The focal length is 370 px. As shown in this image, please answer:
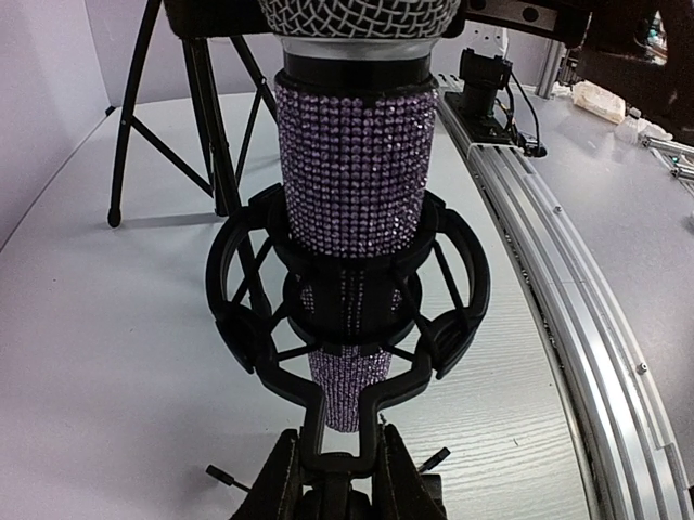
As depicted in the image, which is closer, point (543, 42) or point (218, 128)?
point (218, 128)

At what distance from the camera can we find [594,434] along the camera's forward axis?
24.5 cm

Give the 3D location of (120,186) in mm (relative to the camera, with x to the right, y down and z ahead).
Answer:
(-263, -82, 393)

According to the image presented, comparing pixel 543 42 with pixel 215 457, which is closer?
pixel 215 457

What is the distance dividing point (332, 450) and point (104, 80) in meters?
0.895

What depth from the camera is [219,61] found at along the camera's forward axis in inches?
27.59

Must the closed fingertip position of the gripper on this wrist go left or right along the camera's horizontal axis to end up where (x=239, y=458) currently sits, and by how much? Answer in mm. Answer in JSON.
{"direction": "left", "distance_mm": 75}

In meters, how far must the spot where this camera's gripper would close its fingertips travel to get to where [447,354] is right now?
0.040

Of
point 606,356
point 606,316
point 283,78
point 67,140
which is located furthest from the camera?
point 67,140

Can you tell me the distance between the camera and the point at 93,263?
383 millimetres

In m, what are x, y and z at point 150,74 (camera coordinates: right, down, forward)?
(-0.426, -0.410, 0.702)

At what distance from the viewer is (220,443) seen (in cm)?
25.6

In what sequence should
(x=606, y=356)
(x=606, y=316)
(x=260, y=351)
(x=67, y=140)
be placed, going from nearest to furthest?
(x=260, y=351) < (x=606, y=356) < (x=606, y=316) < (x=67, y=140)

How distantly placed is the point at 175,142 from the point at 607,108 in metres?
0.972

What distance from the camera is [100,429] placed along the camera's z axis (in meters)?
0.252

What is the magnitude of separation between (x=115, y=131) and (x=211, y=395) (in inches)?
23.72

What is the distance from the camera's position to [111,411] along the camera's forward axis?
26.5cm

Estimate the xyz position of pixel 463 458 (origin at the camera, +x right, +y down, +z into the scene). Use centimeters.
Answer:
(9.9, 16.0, 24.8)

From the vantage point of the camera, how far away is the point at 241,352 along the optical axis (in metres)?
0.107

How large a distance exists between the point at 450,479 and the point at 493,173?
0.418 m

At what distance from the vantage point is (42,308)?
1.097 ft

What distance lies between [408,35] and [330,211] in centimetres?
4.4

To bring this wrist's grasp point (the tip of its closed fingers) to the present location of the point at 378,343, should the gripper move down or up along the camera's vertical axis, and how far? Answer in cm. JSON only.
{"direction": "up", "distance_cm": 2.4}

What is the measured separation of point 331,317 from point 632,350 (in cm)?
37.0

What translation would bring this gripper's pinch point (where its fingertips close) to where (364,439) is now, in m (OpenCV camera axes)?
(0.007, -0.008, -0.011)

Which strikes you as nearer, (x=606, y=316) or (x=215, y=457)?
(x=215, y=457)

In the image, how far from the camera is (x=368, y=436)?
0.083m
